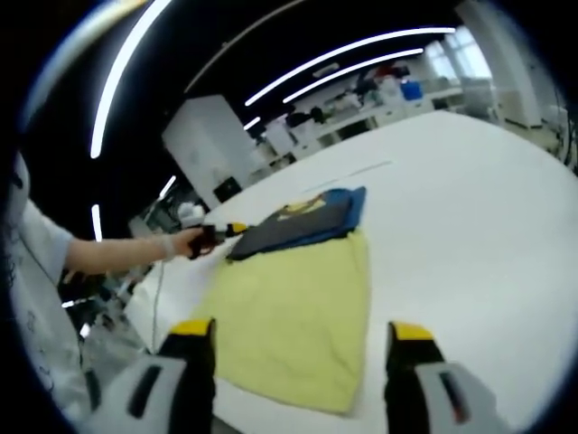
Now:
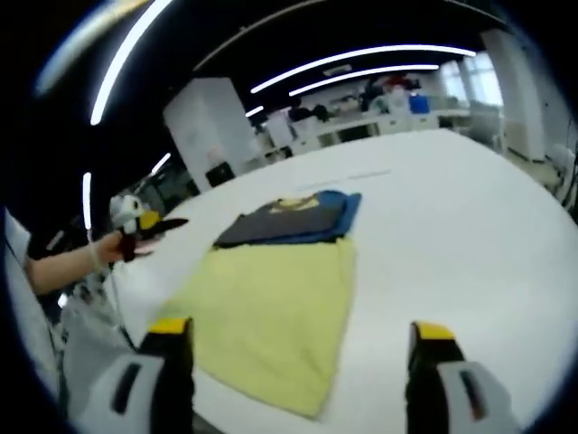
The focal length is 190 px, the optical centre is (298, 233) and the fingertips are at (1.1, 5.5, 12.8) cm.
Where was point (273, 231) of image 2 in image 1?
[284, 237]
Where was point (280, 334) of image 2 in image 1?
[302, 336]
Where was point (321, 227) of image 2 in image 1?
[330, 225]
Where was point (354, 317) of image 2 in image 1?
[374, 310]
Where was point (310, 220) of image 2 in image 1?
[318, 220]
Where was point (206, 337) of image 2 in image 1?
[229, 348]
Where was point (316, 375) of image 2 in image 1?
[344, 371]
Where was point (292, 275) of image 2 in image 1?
[307, 276]
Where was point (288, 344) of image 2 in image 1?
[312, 345]
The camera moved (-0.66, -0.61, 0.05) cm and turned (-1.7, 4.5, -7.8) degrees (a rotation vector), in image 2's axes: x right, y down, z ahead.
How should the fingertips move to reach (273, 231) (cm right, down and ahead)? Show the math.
Same point in image 1: (284, 237)
Lens distortion: small
Corrected for the turn = (284, 237) rotated by (1.7, -4.5, 7.8) degrees = (269, 228)
Disparity in x = 269 − 273 = -4 px, too small to triangulate
Depth by eye ≈ 38.1 cm
Right of the camera = (x − centre x) × depth / focal length = (273 − 298) × 38.1 / 190 = -5.0 cm
Down from the camera = (y − centre y) × depth / focal length = (231 − 233) × 38.1 / 190 = -0.4 cm
Offset = (right, down, depth) − fingertips = (-5.0, -0.4, 38.1) − (1.1, 5.5, 12.8) = (-6.1, -5.9, 25.3) cm
Between the fingers? no
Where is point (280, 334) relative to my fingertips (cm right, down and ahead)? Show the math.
Same point in image 1: (302, 336)
Lens distortion: small
Corrected for the turn = (302, 336) rotated by (1.7, -4.5, 7.8) degrees = (274, 328)
Disparity in x = 274 − 280 = -6 px, too small to triangulate
Depth by eye ≈ 19.3 cm
Right of the camera ≈ -2.0 cm
Down from the camera ≈ 11.4 cm
Offset = (right, down, depth) − fingertips = (-2.0, 11.4, 19.3) − (1.1, 5.5, 12.8) = (-3.1, 5.9, 6.5) cm
Between the fingers? no
